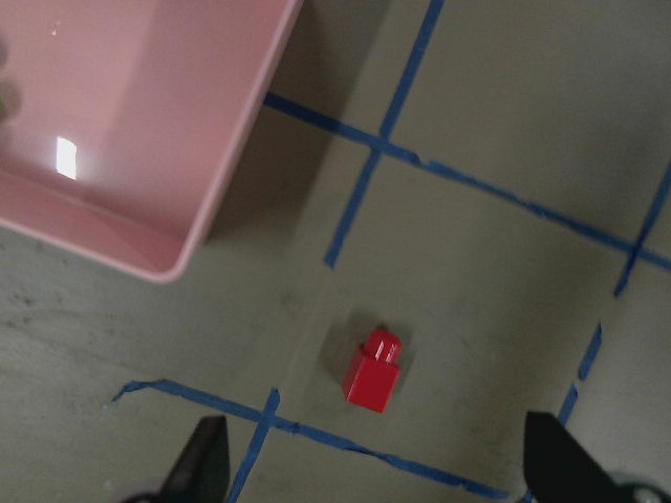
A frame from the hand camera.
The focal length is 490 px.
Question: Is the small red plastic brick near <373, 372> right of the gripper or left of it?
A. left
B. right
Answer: B. right

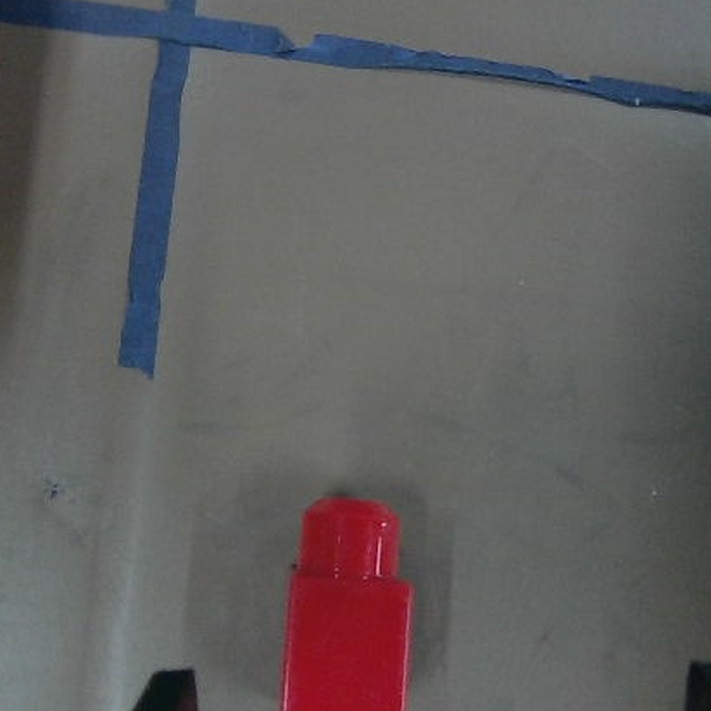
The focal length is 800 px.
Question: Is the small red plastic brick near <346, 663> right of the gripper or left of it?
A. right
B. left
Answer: B. left

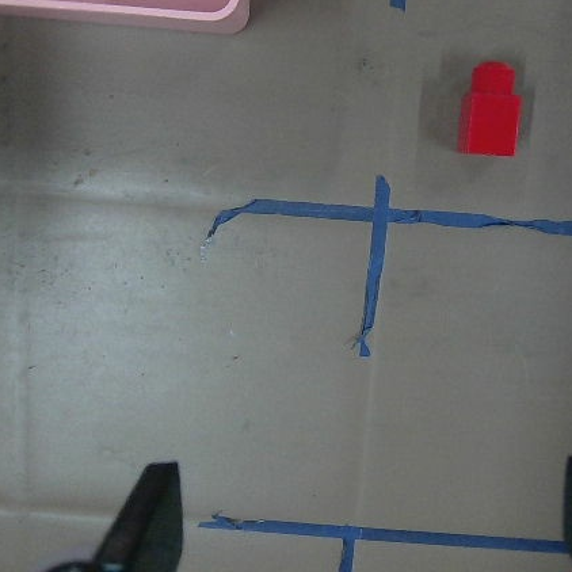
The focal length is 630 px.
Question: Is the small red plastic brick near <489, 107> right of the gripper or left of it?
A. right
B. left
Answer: A. right

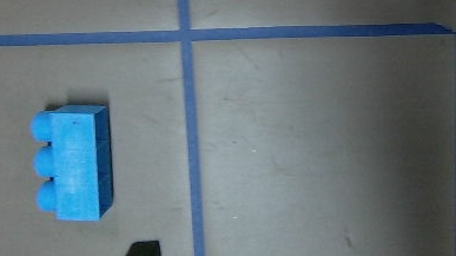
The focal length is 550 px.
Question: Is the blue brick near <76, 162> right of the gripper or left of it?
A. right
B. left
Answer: B. left

